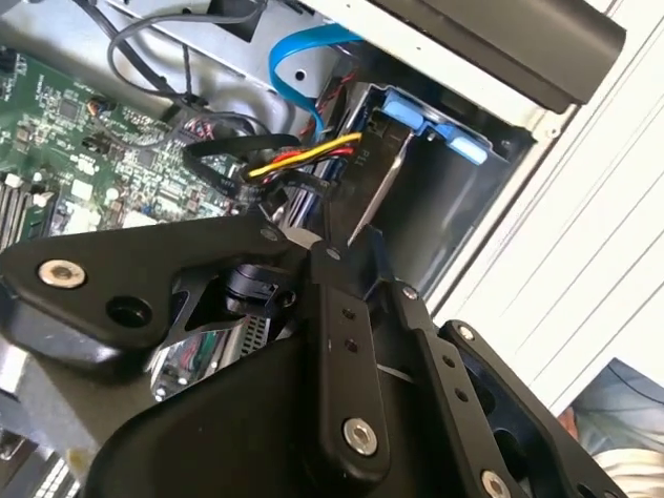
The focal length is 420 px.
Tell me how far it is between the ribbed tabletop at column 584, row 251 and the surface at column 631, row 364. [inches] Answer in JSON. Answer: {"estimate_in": 11.4}
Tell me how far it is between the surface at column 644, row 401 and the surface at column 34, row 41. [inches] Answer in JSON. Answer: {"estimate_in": 38.1}
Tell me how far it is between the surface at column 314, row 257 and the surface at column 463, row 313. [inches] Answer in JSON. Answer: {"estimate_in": 12.5}
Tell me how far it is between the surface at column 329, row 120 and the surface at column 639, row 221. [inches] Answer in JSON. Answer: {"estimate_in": 12.7}
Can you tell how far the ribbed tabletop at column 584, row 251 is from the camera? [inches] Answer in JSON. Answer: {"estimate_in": 14.9}
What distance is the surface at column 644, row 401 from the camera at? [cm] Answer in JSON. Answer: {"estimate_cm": 72.4}
